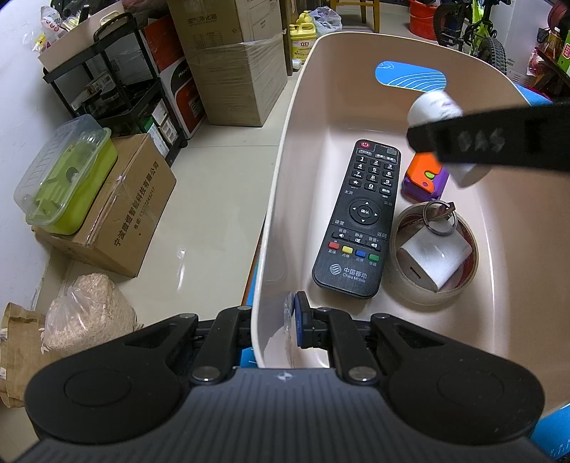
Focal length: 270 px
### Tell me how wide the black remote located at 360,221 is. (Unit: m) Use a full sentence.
The physical width of the black remote located at 360,221 comes out to 0.048 metres.

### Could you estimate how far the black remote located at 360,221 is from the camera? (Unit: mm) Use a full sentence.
The distance between the lens and the black remote located at 360,221 is 204 millimetres.

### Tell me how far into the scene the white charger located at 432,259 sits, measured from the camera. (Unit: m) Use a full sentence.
The range from the camera to the white charger located at 432,259 is 0.177 metres.

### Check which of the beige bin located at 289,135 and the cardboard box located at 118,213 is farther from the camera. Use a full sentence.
Given the beige bin located at 289,135 and the cardboard box located at 118,213, the farther one from the lens is the cardboard box.

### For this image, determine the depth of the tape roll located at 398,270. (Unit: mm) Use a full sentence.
The tape roll located at 398,270 has a depth from the camera of 182 millimetres.

